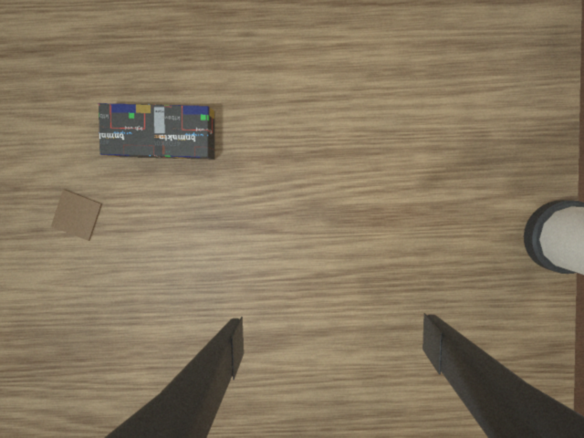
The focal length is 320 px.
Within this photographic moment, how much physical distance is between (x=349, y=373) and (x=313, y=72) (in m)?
0.387

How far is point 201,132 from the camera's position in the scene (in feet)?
1.256

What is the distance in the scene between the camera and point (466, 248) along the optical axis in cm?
38.8

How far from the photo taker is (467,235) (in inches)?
15.23

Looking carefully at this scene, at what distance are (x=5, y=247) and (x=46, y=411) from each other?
0.737 ft

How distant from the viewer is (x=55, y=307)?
0.447 m

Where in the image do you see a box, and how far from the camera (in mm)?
(157, 130), 388 mm

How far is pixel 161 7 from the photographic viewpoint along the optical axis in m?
0.402

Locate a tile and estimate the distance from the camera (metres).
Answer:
(76, 214), 0.430 metres

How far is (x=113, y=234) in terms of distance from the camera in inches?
16.97

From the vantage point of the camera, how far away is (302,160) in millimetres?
400

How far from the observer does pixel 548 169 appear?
370 mm

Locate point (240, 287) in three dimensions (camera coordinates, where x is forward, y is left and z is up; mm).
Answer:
(421, 64, -89)

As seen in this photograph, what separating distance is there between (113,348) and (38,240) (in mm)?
168

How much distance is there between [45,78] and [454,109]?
50.5 cm

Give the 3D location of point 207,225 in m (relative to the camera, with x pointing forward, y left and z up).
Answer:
(0.418, 0.105, -0.009)

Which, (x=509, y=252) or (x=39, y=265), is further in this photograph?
(x=39, y=265)
